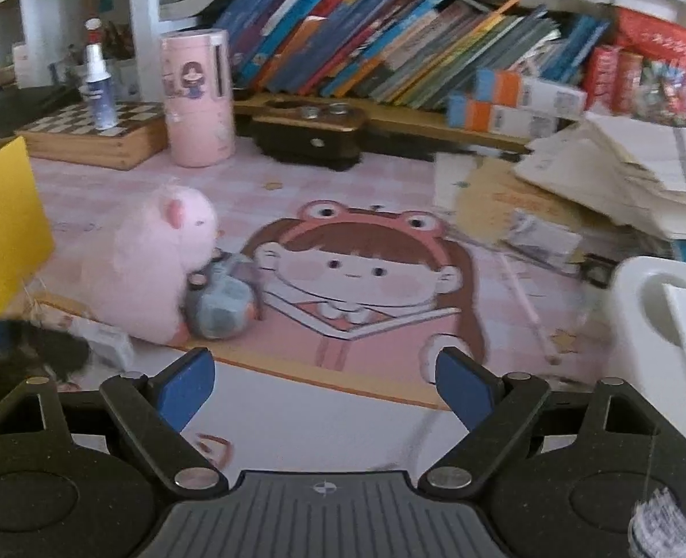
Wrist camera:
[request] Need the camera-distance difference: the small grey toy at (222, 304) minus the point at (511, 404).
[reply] ~17.9 cm
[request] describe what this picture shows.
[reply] a black gripper reaches over a cluttered desk covered by a cartoon girl mat, with a pink plush toy on the left and a row of leaning books at the back.
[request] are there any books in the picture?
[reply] yes, there's a row of books leaning along the back.
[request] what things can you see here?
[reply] there's a pink plush toy, a small grey object, a pink cup, a checkered wooden box, a row of books, some papers, small boxes and a cartoon desk mat, with a black gripper in front.
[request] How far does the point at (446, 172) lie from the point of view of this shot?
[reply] ~48.6 cm
